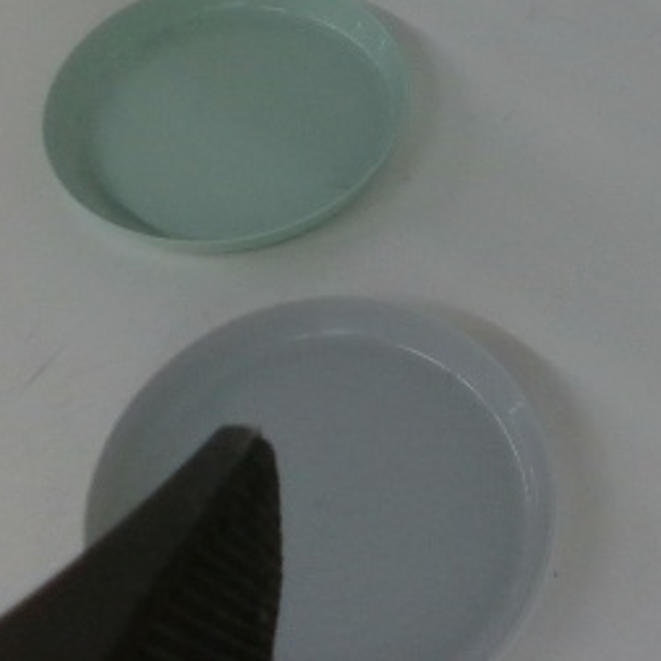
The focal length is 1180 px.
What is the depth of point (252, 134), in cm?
60.6
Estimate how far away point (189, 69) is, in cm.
63.3
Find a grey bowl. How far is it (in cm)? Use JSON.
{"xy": [320, 479], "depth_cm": 49.6}
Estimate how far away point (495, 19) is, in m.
0.647
